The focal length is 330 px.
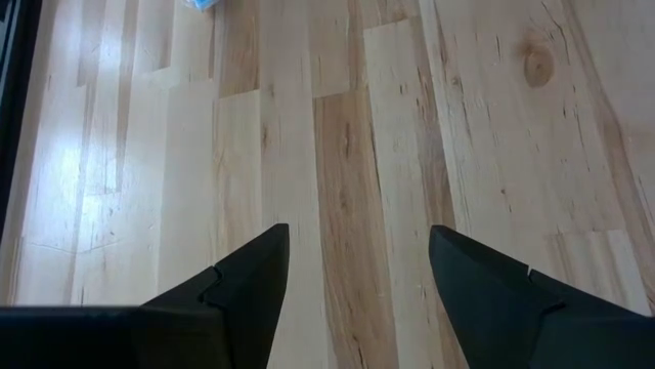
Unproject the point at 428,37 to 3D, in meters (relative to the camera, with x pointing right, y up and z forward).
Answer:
(0.071, 0.108, 0.237)

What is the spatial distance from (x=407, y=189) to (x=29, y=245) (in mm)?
340

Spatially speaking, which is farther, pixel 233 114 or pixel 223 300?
pixel 233 114

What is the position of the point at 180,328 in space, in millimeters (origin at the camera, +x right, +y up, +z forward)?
(-21, -20, 46)

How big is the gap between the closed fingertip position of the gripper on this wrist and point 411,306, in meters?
0.113

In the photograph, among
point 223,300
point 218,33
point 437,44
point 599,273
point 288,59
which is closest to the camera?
point 223,300

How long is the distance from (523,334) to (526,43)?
22.0 cm

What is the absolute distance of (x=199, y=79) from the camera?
0.947 feet

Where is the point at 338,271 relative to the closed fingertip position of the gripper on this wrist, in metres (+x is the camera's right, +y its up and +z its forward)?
(-0.004, -0.036, 0.108)

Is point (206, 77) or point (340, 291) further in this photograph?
point (206, 77)

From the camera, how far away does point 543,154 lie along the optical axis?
19.9cm

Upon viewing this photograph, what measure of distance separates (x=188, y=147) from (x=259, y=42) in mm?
106

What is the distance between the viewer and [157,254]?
0.852ft

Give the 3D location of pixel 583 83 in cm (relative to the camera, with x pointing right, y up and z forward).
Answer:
(15.7, 6.4, 20.2)

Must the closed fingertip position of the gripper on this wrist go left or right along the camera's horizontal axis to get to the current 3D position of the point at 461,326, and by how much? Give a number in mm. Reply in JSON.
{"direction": "right", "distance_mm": 23}

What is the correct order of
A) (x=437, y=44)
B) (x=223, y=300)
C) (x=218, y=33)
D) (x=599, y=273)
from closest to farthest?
(x=223, y=300), (x=599, y=273), (x=437, y=44), (x=218, y=33)

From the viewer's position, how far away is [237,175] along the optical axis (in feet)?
0.838

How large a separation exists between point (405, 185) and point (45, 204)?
1.075 feet

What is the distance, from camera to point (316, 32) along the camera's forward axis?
0.265m

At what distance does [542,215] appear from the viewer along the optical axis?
0.192m

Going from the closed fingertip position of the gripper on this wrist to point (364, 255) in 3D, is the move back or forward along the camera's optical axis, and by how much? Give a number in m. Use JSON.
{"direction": "forward", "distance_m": 0.106}

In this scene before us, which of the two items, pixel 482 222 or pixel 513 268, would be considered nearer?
pixel 513 268

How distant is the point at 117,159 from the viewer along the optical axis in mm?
294

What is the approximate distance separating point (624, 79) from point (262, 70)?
246 mm

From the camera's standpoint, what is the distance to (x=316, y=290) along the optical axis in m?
0.219

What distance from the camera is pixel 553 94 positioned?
20.5 centimetres

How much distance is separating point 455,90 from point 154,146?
0.247m
